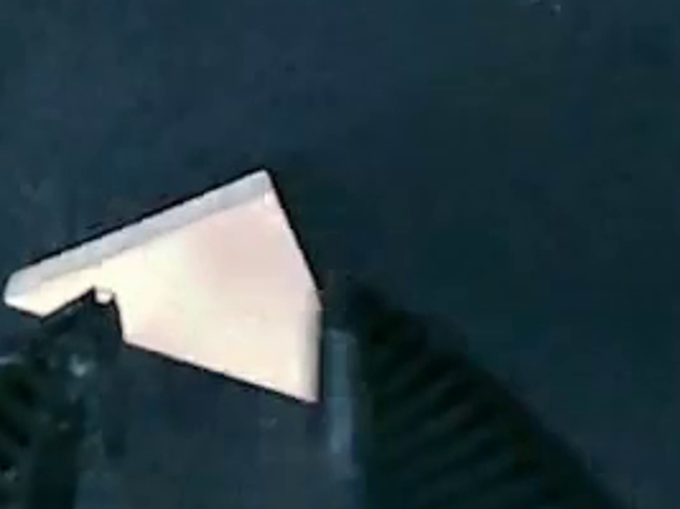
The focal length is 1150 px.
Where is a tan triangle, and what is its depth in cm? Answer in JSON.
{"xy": [197, 271], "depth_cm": 14.1}
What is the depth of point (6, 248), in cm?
14.3
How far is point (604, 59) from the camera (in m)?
0.139
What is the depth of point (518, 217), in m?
0.145
